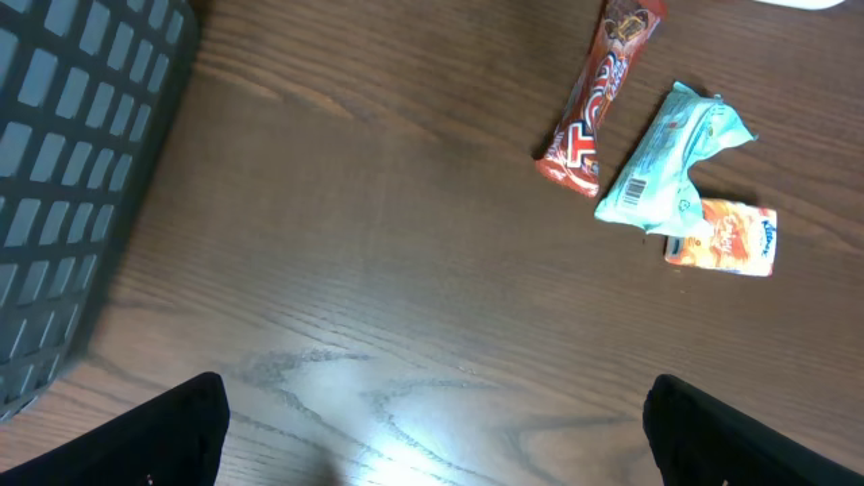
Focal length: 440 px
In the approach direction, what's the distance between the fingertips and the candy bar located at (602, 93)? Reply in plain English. To be level with the candy bar located at (602, 93), the gripper must still advance 284 mm.
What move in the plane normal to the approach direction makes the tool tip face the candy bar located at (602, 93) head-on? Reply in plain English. For a straight-on approach to the candy bar located at (602, 93), shift the end effector 129 mm to the right and 28 mm up.
